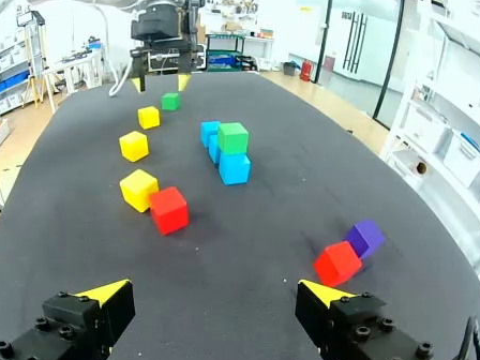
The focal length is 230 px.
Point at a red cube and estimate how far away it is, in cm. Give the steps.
Location: (167, 204)
Opposite edges: (161, 191), (177, 230)
Size in the image = √((177 − 161)² + (230 − 191)²) = 42 px
Real size ≈ 4.1 cm
Depth = focal length × real size / size in the image = 230 × 4.1 / 42 = 22.5 cm
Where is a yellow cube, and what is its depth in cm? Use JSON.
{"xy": [138, 184], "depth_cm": 22.2}
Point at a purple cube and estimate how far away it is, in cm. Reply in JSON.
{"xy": [364, 236], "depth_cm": 19.4}
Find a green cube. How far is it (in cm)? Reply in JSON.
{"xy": [234, 137], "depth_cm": 25.0}
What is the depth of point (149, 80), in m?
0.596
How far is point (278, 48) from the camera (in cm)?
338.7
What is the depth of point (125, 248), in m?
0.202
